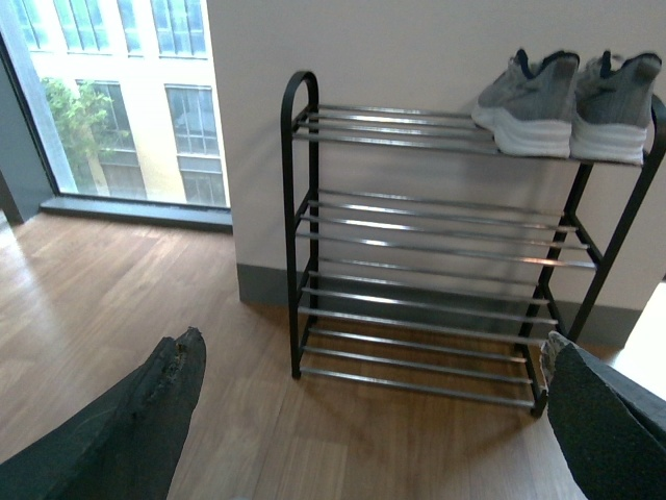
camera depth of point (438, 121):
0.666 meters
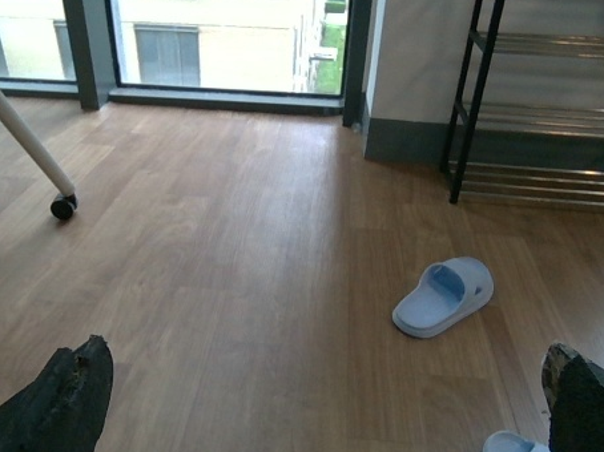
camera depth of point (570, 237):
1.125 meters
